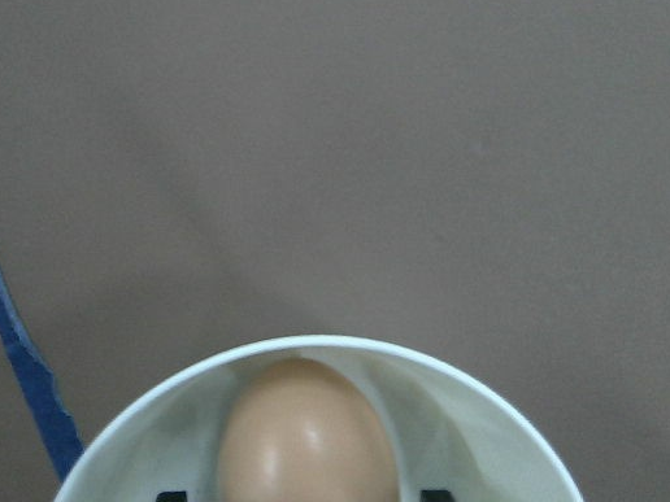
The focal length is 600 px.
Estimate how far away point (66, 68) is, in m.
0.174
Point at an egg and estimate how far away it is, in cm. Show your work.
Location: (305, 437)
Endpoints: (223, 430), (384, 430)
Apparent span = 384 - 223 = 161 px
True span ~ 4.2 cm
Distance from the camera = focal length * true span / apparent span = 600 * 4.2 / 161 = 15.7 cm
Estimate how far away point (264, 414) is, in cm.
15.2
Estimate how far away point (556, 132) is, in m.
0.175
